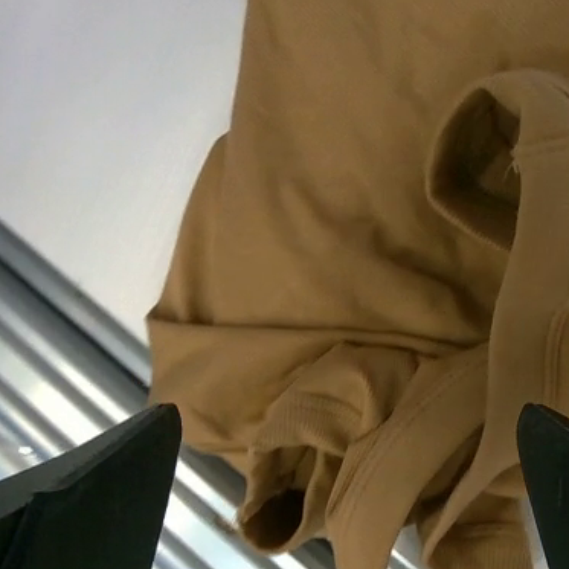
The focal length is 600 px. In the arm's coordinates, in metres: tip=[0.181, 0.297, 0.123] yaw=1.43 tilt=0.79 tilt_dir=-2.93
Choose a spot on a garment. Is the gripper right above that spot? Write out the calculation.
Garment: pixel (458, 217)
Where the gripper would land: (421, 364)
Offset right in the image ≈ 0.015 m
Offset up in the image ≈ 0.054 m
Image right, in the arm's axes = (cos(yaw), sin(yaw)) = (cos(1.43), sin(1.43)) = (0.140, 0.990)
Image up, in the arm's axes = (-sin(yaw), cos(yaw)) = (-0.990, 0.140)
Move = offset right · image right + offset up · image up = 0.015 · (0.140, 0.990) + 0.054 · (-0.990, 0.140) = (-0.051, 0.022) m
Goal = tip + move = (0.181, 0.297) + (-0.051, 0.022) = (0.130, 0.319) m
Length of the move = √((-0.051)² + 0.022²) = 0.056 m
Lined up (within 0.02 m)? 0.056 ≥ 0.02, so no
